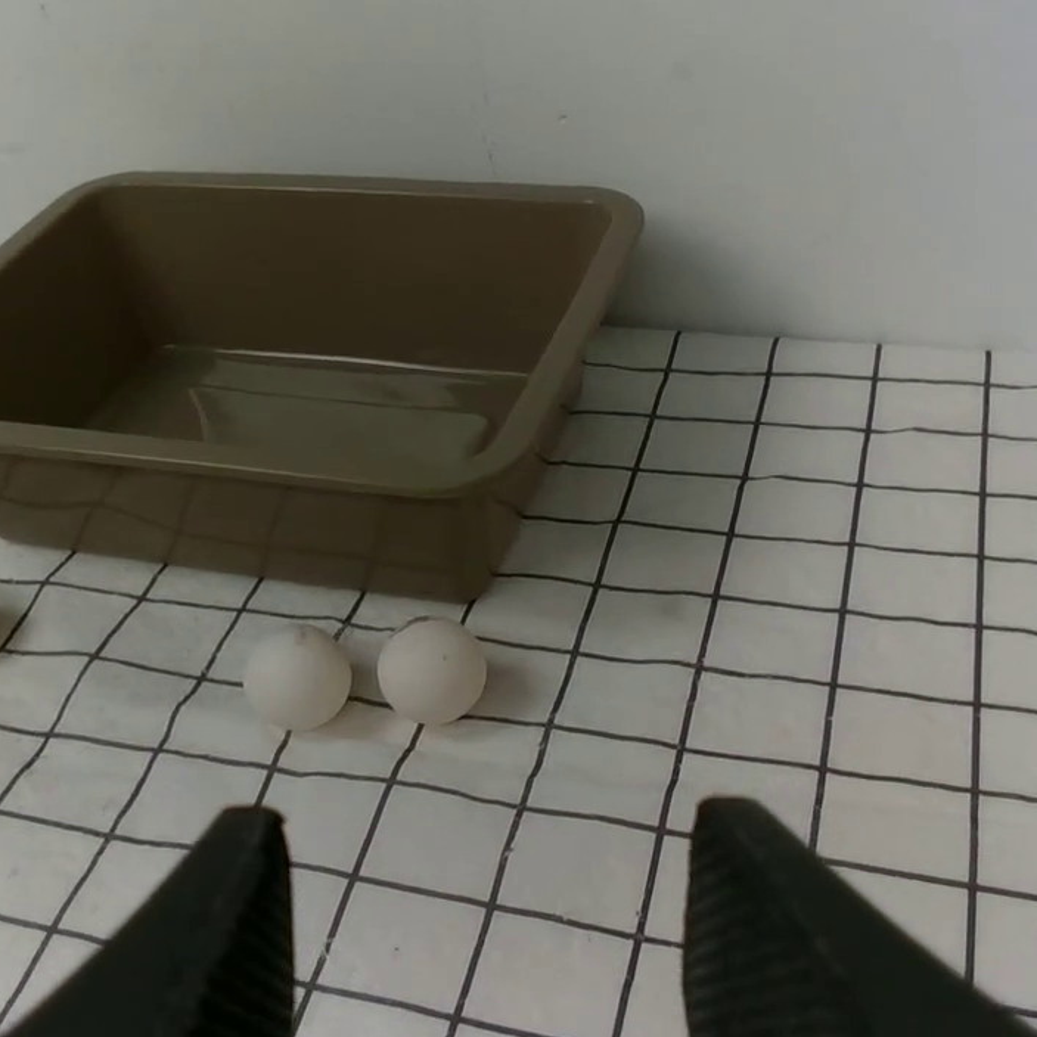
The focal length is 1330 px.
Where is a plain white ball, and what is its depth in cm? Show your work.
Location: (297, 676)
Edges: (268, 636), (325, 722)
Span in the image = √((325 - 268)² + (722 - 636)²) = 103 px
Actual span ≈ 3.7 cm
Depth = focal length · actual span / span in the image = 1330 · 3.7 / 103 = 47.8 cm
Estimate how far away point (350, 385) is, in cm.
62.7
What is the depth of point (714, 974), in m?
0.11
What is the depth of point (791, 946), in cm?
9.0
